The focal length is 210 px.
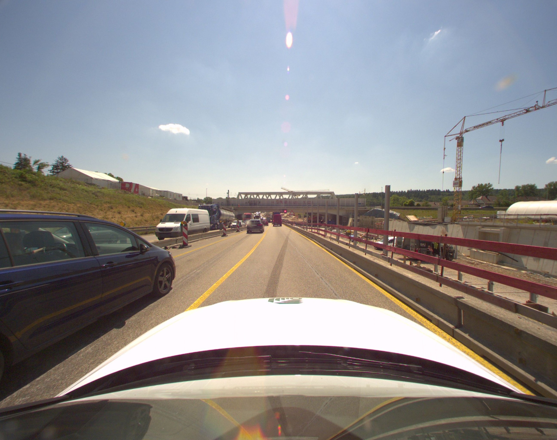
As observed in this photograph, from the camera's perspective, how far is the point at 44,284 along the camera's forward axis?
2.06 metres

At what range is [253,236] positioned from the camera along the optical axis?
18.9m

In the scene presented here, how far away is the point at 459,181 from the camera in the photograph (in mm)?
49515

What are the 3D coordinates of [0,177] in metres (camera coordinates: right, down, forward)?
(-24.71, -3.55, 18.26)

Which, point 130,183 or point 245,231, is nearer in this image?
point 245,231

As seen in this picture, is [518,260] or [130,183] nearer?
[518,260]

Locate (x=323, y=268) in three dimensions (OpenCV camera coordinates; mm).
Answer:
(1251, 1503, 6394)

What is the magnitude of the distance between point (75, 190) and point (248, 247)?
27.1 metres

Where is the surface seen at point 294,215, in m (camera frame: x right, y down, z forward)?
(2.54, -0.67, 42.60)

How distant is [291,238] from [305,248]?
5.63 metres

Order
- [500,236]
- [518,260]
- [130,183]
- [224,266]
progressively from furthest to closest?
[130,183]
[500,236]
[518,260]
[224,266]

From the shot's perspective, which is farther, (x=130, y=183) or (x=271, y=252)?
(x=130, y=183)

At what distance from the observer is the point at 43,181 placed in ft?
73.2

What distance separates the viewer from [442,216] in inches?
2059

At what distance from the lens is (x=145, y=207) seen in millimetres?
33986

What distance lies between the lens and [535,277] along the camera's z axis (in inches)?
751

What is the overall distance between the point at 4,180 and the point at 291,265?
27999 mm

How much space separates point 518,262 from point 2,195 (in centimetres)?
5097

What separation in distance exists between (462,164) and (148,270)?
216 ft

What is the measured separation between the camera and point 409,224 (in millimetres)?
43486

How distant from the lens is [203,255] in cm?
895

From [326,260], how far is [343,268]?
1.25 meters

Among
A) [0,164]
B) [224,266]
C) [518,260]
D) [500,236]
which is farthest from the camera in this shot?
[500,236]
